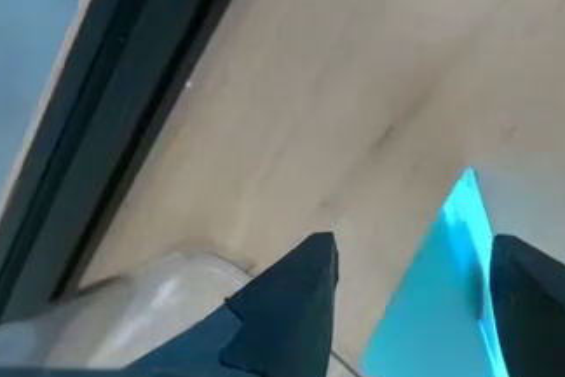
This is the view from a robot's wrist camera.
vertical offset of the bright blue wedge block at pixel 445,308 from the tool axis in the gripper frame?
21 mm down
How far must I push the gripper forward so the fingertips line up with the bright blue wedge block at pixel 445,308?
15 mm
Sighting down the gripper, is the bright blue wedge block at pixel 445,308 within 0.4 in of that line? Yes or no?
No
